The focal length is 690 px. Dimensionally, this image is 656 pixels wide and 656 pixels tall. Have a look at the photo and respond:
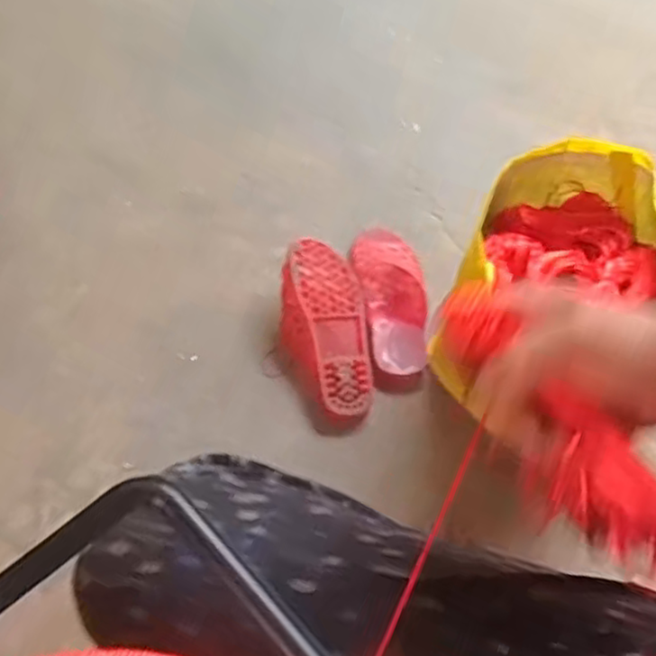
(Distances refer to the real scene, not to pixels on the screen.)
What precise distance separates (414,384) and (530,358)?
0.511m

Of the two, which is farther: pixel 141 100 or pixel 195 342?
pixel 141 100

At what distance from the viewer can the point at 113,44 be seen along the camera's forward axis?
114.0 cm

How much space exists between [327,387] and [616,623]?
50.0 cm

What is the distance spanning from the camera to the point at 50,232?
98.2cm

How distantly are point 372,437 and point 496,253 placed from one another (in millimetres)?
266

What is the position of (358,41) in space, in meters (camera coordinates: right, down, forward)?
(0.055, -0.526, 1.265)

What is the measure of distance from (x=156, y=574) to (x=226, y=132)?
0.785 meters

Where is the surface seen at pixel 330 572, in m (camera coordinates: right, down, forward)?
(0.001, 0.133, 0.374)

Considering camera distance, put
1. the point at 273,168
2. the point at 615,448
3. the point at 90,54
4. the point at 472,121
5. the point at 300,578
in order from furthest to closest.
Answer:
the point at 472,121 → the point at 90,54 → the point at 273,168 → the point at 300,578 → the point at 615,448

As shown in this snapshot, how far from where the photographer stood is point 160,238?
0.974 meters

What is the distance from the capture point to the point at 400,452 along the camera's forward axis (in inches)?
32.86

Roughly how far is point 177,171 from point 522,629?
834 millimetres

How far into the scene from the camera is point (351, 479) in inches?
32.45

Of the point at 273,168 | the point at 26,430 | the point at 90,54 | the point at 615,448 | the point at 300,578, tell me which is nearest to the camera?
the point at 615,448

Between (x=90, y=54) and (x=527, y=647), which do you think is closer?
(x=527, y=647)

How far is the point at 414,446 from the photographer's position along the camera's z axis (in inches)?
32.88

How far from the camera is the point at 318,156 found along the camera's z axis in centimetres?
105.3

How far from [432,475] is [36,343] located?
53.0cm

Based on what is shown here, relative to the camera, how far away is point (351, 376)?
83.4 cm

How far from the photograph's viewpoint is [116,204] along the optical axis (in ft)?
3.296

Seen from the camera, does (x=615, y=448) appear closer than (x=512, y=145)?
Yes

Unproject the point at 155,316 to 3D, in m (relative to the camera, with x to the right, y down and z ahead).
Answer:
(-0.229, -0.015, 0.915)
